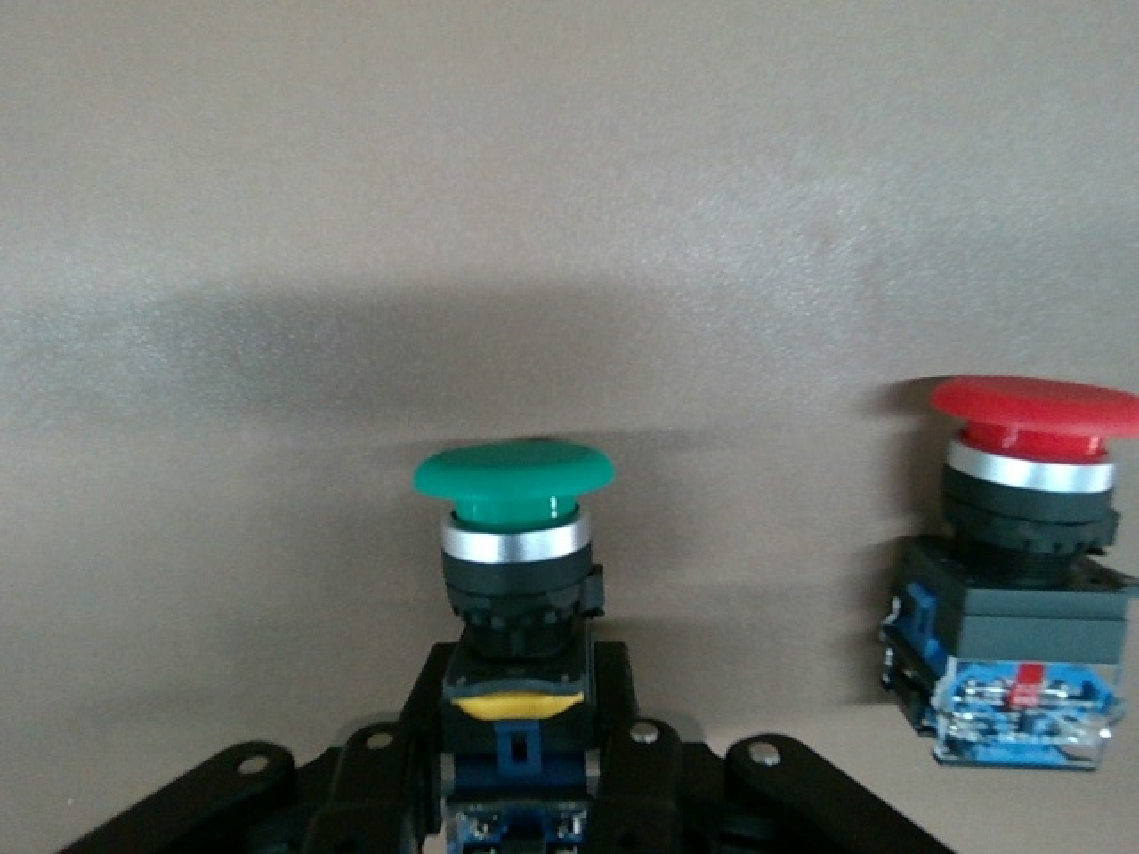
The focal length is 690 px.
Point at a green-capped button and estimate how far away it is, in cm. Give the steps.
Position in the image: (508, 484)
Opposite edges: (421, 492), (611, 480)
Size in the image = sqrt((611 - 421)**2 + (492 - 480)**2) = 190 px
Actual size ~ 3.8 cm
Depth = focal length * actual size / size in the image = 690 * 3.8 / 190 = 13.8 cm
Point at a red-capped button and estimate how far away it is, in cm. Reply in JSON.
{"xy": [1018, 417], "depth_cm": 13.0}
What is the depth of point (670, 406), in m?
0.157
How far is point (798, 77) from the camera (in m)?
0.144
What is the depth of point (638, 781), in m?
0.102
